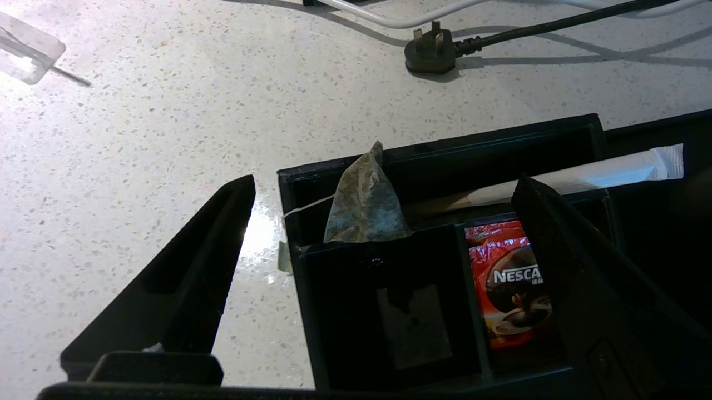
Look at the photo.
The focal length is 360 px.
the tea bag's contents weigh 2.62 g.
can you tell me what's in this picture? a black gripper is over a black compartment tray holding a pyramid tea bag, a red nescafe sachet and a white paper stick packet, with a black plug and cables on a speckled pale counter.
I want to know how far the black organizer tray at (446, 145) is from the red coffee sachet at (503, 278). About 0.083 m
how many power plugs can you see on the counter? there is one plug on the counter.
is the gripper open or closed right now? it's open
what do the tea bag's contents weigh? 2.62 g
